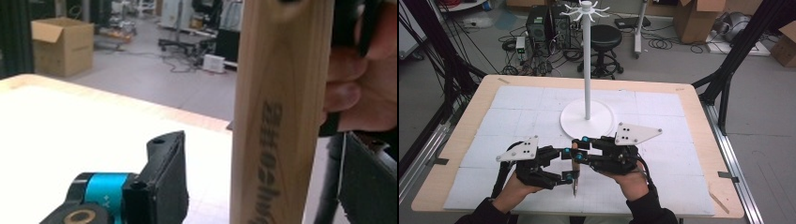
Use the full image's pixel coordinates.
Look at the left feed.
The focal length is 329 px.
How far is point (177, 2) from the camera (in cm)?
384.9
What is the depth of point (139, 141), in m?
0.47
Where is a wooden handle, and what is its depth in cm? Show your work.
Pixel: (278, 120)
Edge pixels: (235, 127), (318, 134)
Size in the image = √((318 - 235)² + (134 - 127)²) = 83 px
True size ≈ 2.3 cm
Depth = focal length · true size / size in the image = 329 · 2.3 / 83 = 9.1 cm
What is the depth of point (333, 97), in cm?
17.2
